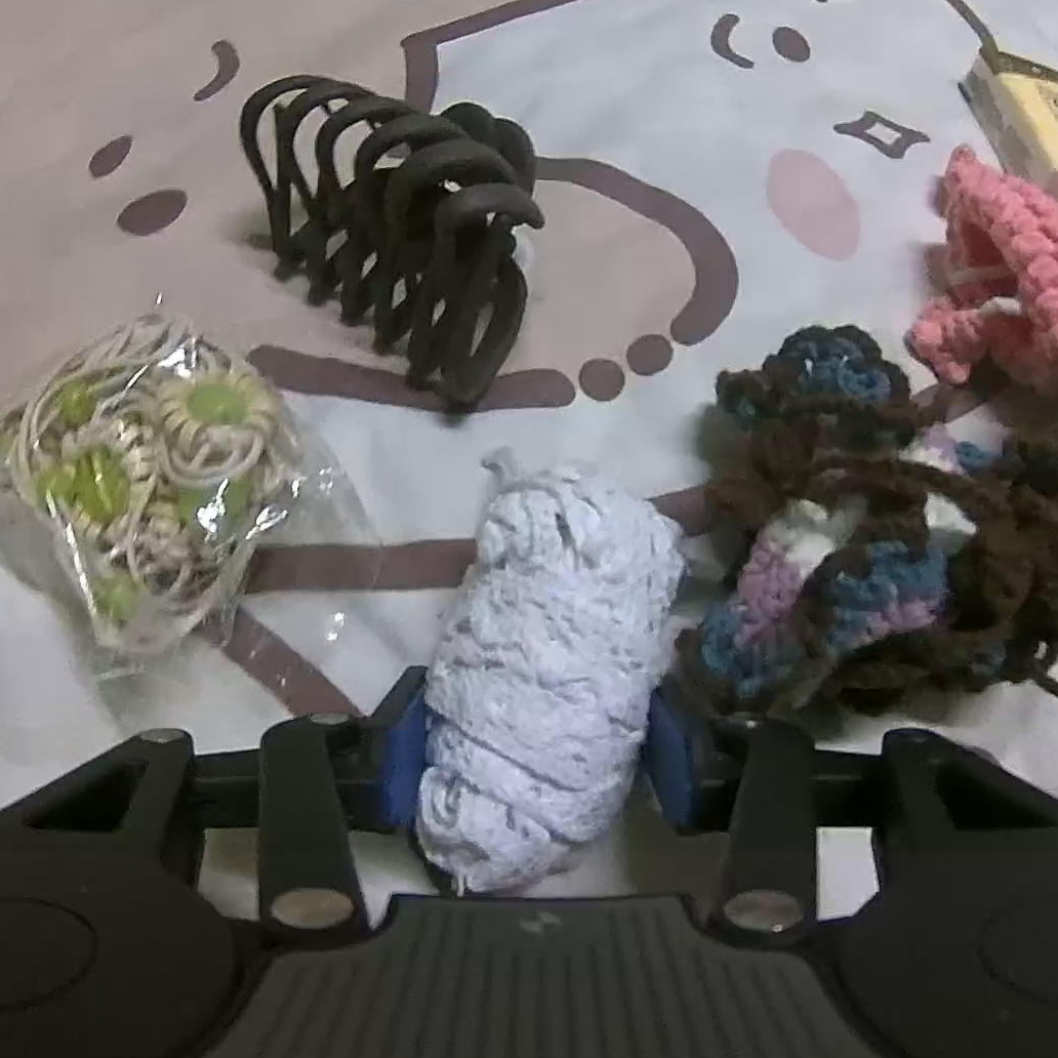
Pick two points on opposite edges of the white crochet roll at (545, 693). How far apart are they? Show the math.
True span ≈ 3.9 cm
Edges: (432, 654), (646, 729)
Span in the image = √((646 - 432)² + (729 - 654)²) = 227 px
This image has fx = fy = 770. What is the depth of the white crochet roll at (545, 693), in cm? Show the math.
Distance = focal length × true span / span in the image = 770 × 3.9 / 227 = 13.2 cm
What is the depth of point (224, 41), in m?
0.25
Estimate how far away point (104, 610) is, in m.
0.14
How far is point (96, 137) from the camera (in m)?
0.23
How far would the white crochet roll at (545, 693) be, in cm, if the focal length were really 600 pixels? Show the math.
Distance = focal length × true span / span in the image = 600 × 3.9 / 227 = 10.3 cm
